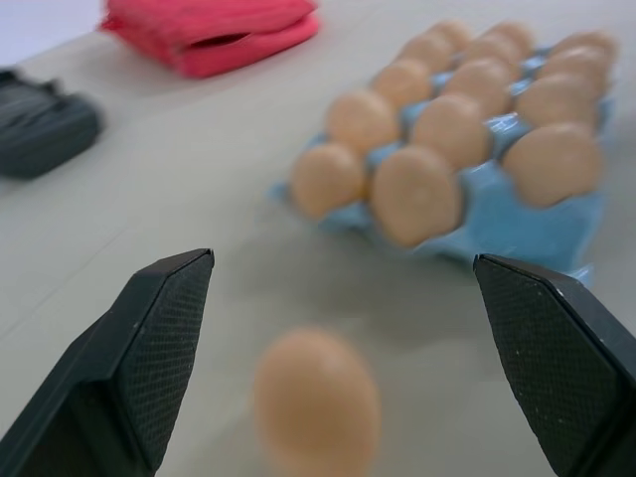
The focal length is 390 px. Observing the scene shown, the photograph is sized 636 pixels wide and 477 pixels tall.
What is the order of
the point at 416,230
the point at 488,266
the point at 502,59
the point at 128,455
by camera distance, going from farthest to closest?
the point at 502,59
the point at 416,230
the point at 488,266
the point at 128,455

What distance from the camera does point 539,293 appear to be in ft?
0.241

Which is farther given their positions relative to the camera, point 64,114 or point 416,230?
point 64,114

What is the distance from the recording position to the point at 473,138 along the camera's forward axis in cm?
19.3

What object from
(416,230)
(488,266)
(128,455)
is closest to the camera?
(128,455)

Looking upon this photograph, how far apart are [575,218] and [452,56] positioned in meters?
0.176

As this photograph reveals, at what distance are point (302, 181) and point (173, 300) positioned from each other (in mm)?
117

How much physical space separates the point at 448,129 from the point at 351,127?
0.167ft

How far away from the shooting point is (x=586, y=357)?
6.1 centimetres

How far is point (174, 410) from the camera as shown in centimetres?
7.4

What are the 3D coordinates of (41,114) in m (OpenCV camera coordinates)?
(-0.225, -0.102, 0.315)

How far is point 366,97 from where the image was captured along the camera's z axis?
21.8 cm

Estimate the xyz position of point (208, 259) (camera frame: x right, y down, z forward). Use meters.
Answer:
(-0.027, 0.005, 0.097)

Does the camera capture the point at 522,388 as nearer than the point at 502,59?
Yes

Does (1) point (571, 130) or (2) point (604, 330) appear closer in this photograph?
(2) point (604, 330)

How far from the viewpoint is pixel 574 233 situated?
16.1 cm

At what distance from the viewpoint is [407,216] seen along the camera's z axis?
6.49 inches

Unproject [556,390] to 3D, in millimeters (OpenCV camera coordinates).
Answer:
(42, 26, 68)

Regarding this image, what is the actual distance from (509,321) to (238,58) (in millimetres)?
404

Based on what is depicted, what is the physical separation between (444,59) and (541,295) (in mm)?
249

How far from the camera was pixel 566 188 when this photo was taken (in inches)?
6.50

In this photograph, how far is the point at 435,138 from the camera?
20.1 centimetres

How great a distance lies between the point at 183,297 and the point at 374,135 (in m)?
0.156
